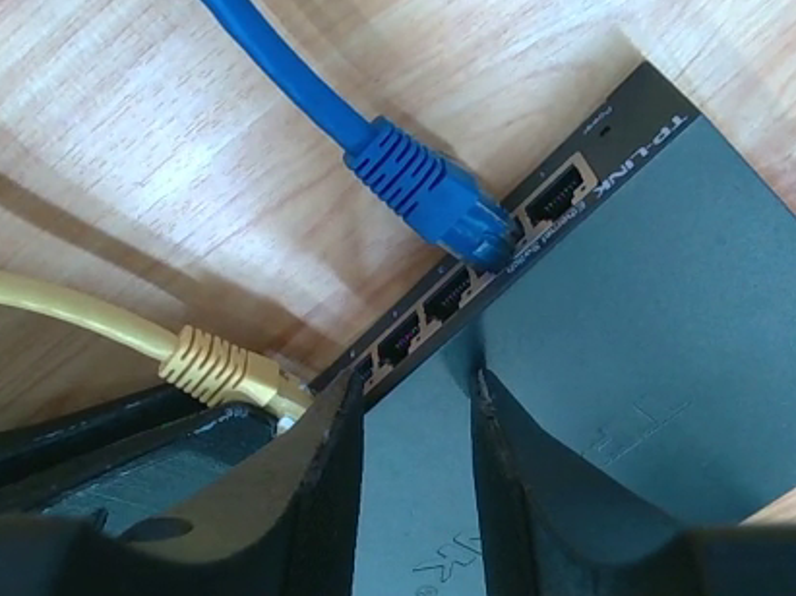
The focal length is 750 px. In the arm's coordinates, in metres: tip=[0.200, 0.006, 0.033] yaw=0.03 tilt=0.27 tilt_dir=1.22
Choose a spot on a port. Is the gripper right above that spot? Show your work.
Port: at (396, 347)
Going straight down, the gripper lands at: (417, 396)
Offset right in the image ≈ -0.004 m
Offset up in the image ≈ 0.003 m
Image right, in the arm's axes = (cos(yaw), sin(yaw)) = (cos(0.03), sin(0.03)) = (1.000, 0.030)
Image up, in the arm's axes = (-sin(yaw), cos(yaw)) = (-0.030, 1.000)
Move = offset right · image right + offset up · image up = -0.004 · (1.000, 0.030) + 0.003 · (-0.030, 1.000) = (-0.004, 0.003) m
New position = tip + move = (0.200, 0.006) + (-0.004, 0.003) = (0.196, 0.009) m
Length of the move = √((-0.004)² + 0.003²) = 0.005 m
Lined up (within 0.02 m)? 0.005 < 0.02, so yes
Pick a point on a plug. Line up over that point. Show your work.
Plug: at (417, 180)
Going straight down, the gripper lands at: (417, 396)
Offset right in the image ≈ 0.000 m
Offset up in the image ≈ 0.043 m
Image right, in the arm's axes = (cos(yaw), sin(yaw)) = (cos(0.03), sin(0.03)) = (1.000, 0.030)
Image up, in the arm's axes = (-sin(yaw), cos(yaw)) = (-0.030, 1.000)
Move = offset right · image right + offset up · image up = 0.000 · (1.000, 0.030) + 0.043 · (-0.030, 1.000) = (-0.001, 0.043) m
New position = tip + move = (0.200, 0.006) + (-0.001, 0.043) = (0.199, 0.049) m
Length of the move = √((-0.001)² + 0.043²) = 0.043 m
Lined up already (within 0.02 m)? 0.043 ≥ 0.02, so no
